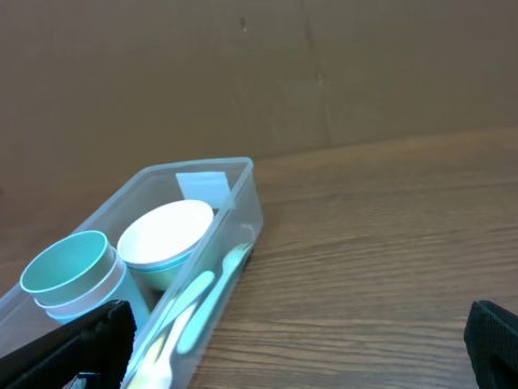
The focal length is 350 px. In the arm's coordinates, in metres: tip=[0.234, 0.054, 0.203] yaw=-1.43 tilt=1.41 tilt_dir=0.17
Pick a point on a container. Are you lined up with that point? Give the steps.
Container: at (13, 323)
Where the gripper would land if it went straight down: below the image
Error right in the image ≈ -0.304 m
Error up in the image ≈ 0.141 m
Image right, in the arm's axes = (cos(yaw), sin(yaw)) = (cos(-1.43), sin(-1.43)) = (0.140, -0.990)
Image up, in the arm's axes = (-sin(yaw), cos(yaw)) = (0.990, 0.140)
Move = error right × image right + error up × image up = -0.304 × (0.140, -0.990) + 0.141 × (0.990, 0.140) = (0.097, 0.321) m
Goal = tip + move = (0.234, 0.054) + (0.097, 0.321) = (0.331, 0.375) m
Length of the move = √(0.097² + 0.321²) = 0.335 m
Lined up (within 0.02 m)? 0.335 ≥ 0.02, so no
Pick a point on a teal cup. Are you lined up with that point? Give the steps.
Teal cup: at (71, 266)
Where the gripper would land if it went straight down: below the image
Error right in the image ≈ -0.261 m
Error up in the image ≈ 0.190 m
Image right, in the arm's axes = (cos(yaw), sin(yaw)) = (cos(-1.43), sin(-1.43)) = (0.140, -0.990)
Image up, in the arm's axes = (-sin(yaw), cos(yaw)) = (0.990, 0.140)
Move = error right × image right + error up × image up = -0.261 × (0.140, -0.990) + 0.190 × (0.990, 0.140) = (0.152, 0.285) m
Goal = tip + move = (0.234, 0.054) + (0.152, 0.285) = (0.386, 0.339) m
Length of the move = √(0.152² + 0.285²) = 0.323 m
Lined up (within 0.02 m)? 0.323 ≥ 0.02, so no
